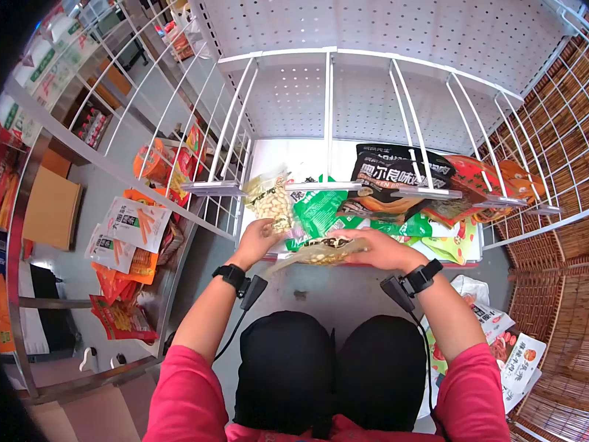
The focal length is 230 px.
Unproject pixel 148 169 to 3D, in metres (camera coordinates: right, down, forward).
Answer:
(-0.453, -0.159, 0.579)

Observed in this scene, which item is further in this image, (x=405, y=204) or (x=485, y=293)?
(x=485, y=293)

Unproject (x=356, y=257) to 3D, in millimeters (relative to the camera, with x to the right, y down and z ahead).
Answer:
(105, 61, 370)

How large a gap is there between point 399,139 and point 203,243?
757mm

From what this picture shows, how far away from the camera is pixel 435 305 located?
0.876ft

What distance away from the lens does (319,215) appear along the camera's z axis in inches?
22.08

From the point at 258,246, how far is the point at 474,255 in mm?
572

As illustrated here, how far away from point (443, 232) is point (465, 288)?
11.70 inches

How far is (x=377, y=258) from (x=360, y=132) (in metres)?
0.40

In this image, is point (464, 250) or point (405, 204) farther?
point (464, 250)

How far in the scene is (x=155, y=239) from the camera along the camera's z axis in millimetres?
508

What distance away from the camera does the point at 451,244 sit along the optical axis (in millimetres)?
477

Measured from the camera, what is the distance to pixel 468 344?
219 millimetres

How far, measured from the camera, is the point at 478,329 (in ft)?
0.73

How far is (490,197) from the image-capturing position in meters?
0.21

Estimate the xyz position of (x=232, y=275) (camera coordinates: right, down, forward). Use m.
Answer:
(-0.110, 0.093, 0.375)

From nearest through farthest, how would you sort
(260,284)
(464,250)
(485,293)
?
1. (260,284)
2. (464,250)
3. (485,293)

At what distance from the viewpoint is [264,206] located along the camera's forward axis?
0.56 m

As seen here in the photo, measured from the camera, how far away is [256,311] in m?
0.69

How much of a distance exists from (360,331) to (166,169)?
26.66 inches

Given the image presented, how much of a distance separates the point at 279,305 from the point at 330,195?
1.247 ft

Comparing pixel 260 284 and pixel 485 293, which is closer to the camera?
pixel 260 284

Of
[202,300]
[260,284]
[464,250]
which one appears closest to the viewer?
[202,300]
